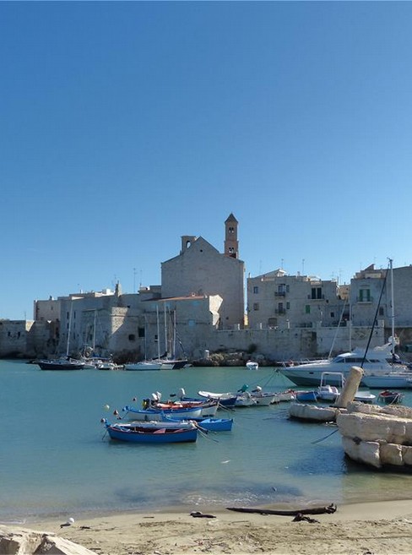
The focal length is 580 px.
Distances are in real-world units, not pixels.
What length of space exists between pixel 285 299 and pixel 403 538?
49693mm

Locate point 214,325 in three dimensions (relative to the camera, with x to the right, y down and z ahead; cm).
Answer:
(89, 481, 5797)

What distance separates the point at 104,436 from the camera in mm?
19594

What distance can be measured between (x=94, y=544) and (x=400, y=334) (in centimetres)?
4612

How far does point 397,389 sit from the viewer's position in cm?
3422

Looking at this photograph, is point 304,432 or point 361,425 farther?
point 304,432

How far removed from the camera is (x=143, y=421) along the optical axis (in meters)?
21.1

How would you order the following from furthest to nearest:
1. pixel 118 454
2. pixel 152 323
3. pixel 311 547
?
pixel 152 323
pixel 118 454
pixel 311 547

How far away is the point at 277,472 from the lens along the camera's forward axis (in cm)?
1423

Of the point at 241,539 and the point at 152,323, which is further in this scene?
the point at 152,323

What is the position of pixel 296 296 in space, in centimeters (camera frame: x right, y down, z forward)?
(898, 184, 5738)

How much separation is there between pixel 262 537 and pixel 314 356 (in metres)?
44.0

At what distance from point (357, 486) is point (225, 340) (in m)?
44.4

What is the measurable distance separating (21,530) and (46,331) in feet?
235

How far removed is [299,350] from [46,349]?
3658cm

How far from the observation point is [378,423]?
1387cm

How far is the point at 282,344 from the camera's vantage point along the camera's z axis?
5403cm

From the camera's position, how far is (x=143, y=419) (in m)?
21.2

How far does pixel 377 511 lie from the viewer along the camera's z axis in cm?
1069

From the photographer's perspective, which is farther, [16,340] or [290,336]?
[16,340]

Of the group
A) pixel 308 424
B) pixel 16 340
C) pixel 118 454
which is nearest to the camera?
pixel 118 454

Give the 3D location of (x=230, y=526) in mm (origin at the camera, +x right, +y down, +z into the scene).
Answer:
(417, 4171, 9711)

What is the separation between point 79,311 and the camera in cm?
6806
